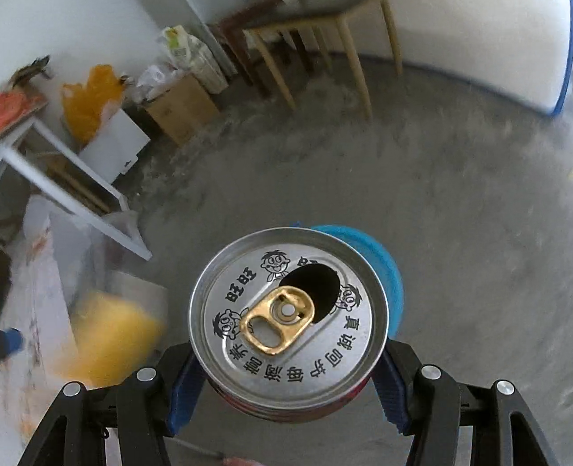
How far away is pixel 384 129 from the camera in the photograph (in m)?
0.813

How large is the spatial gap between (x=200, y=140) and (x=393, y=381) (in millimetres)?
1338

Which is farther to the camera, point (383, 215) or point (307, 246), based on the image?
point (383, 215)

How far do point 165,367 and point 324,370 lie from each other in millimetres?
50

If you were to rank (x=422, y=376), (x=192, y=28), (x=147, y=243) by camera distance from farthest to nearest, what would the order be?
1. (x=192, y=28)
2. (x=147, y=243)
3. (x=422, y=376)

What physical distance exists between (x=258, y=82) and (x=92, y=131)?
99.7cm

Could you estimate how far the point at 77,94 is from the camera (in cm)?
105.0

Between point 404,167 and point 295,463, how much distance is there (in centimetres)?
80.2

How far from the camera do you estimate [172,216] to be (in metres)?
1.011

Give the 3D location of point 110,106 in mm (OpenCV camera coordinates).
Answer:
(-1015, -757, 1232)

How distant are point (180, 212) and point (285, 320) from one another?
3.358 ft

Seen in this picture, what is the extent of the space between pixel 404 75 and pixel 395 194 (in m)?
0.637

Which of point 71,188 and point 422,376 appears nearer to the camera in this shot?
point 422,376

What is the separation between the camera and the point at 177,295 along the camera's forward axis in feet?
2.646

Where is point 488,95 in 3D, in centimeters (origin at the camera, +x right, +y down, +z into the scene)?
(74.6, -52.8, 71.8)

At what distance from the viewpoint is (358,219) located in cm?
68.7

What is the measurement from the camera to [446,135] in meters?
0.707

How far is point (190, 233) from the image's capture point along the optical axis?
3.017 ft

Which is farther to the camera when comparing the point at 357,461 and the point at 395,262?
the point at 395,262

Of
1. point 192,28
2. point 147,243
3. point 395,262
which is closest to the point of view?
point 395,262

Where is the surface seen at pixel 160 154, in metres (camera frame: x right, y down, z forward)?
(-0.680, -0.433, 1.340)

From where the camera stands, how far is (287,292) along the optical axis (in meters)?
0.073

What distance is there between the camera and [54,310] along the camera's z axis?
0.840 ft
